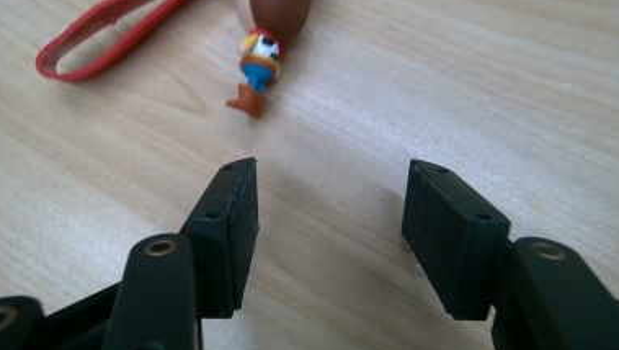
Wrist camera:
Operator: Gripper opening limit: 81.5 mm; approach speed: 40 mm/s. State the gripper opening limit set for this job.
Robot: The gripper opening limit is 81.5 mm.
Operator: How long would a straight line from pixel (414, 66) to pixel (329, 349) be in mm? Just the number.
Robot: 97
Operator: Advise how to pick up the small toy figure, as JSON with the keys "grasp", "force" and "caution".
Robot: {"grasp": "close the fingers on both sides of the body", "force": "gentle", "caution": "avoid pulling on the small feet and keep clear of the red loop nearby"}
Operator: What's the z-distance of the red strap at pixel (115, 18) from the camera in mm? Just the number.
Robot: 125
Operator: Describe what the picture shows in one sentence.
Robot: Two black gripper fingers are held open over a light wood-grain table, with a small toy figure with a brown hat-like top and part of a red loop lying beyond them.
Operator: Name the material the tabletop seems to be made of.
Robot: Wood or wood-effect laminate
